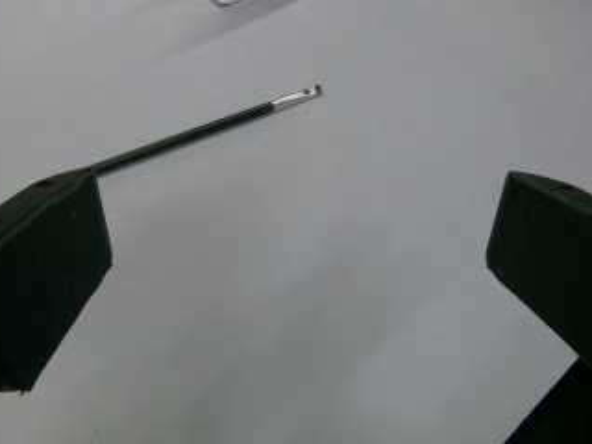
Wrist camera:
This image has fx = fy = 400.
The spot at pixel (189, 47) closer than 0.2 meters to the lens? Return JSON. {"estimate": false}
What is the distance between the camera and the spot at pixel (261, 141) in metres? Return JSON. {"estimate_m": 0.224}
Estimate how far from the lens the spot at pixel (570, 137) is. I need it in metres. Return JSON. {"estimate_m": 0.239}
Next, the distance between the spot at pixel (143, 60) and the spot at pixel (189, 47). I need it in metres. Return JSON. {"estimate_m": 0.032}
